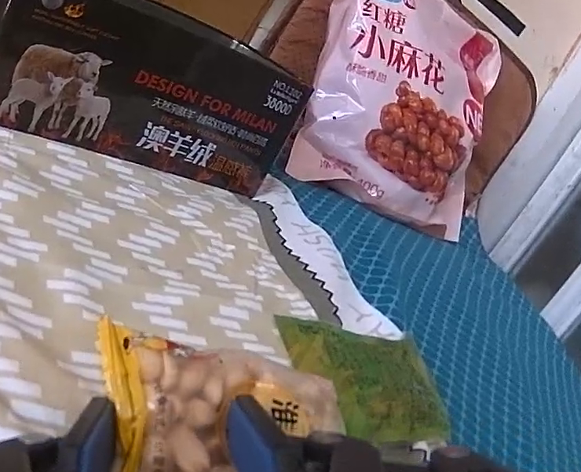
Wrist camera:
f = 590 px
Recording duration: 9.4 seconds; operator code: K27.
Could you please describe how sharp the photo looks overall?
The photo is somewhat soft and lacks fine detail, though the larger printed text is still readable.
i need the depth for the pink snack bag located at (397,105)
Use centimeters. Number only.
47.6
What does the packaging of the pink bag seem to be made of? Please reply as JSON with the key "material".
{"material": "plastic"}
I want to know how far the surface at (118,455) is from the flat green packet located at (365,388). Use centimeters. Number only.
13.3
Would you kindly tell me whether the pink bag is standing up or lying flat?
Upright, leaning back
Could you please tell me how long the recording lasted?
9.4 seconds
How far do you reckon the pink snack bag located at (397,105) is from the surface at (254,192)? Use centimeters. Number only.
16.5
